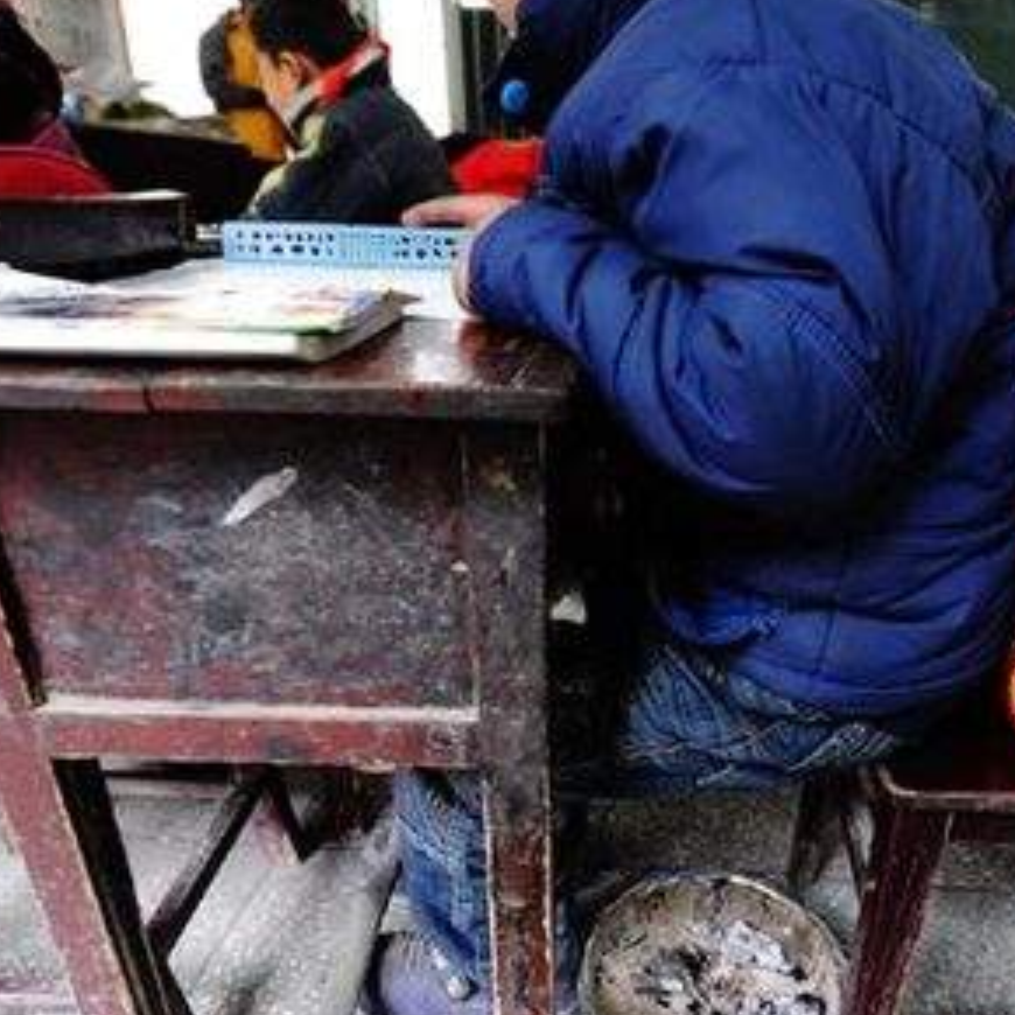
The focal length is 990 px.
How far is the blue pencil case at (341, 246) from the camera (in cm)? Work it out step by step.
Edge pixels: (220, 240), (460, 252)
True size ≈ 26.7 cm
Size in the image = sqrt((460 - 220)^2 + (252 - 240)^2) = 240 px
Distance = focal length * true size / size in the image = 990 * 26.7 / 240 = 110.1 cm
